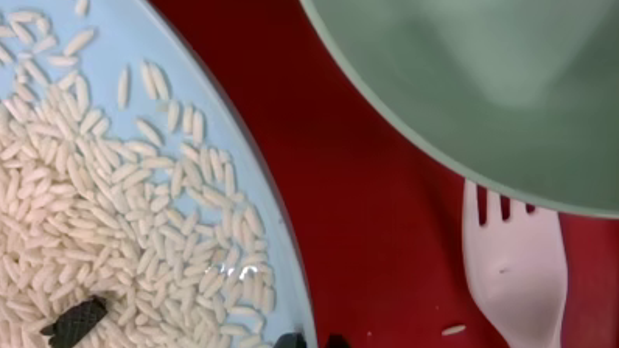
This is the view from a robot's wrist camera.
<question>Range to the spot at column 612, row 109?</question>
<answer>11 centimetres</answer>
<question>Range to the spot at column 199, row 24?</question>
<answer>12 centimetres</answer>
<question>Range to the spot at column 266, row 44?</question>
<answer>12 centimetres</answer>
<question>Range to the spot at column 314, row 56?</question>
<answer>12 centimetres</answer>
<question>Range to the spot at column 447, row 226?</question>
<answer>13 centimetres</answer>
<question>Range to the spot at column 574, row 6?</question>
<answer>12 centimetres</answer>
